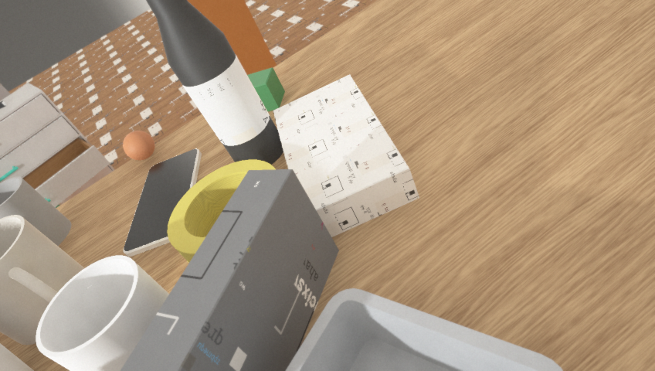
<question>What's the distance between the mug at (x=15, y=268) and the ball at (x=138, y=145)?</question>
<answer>Straight line: 24.0 centimeters.</answer>
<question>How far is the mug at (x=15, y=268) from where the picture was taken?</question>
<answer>Around 38.2 centimeters.</answer>
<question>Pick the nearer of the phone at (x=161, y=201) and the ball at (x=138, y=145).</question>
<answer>The phone is nearer.</answer>
